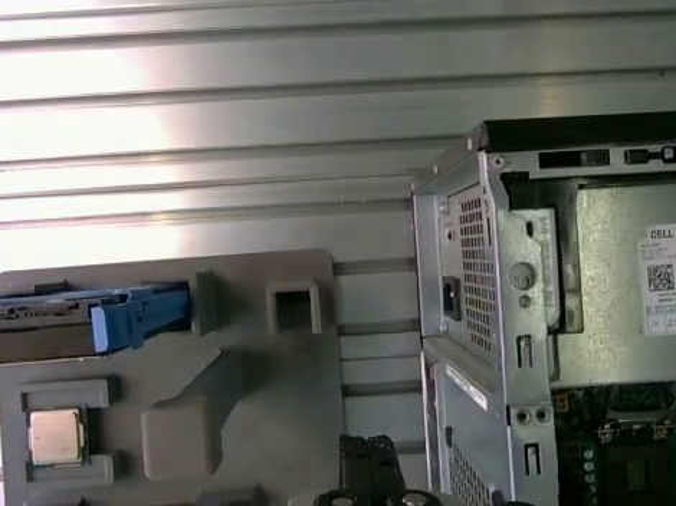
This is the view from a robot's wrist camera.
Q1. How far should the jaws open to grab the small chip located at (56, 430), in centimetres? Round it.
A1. Approx. 3cm.

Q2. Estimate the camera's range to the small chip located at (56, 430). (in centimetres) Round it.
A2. Approx. 34cm.

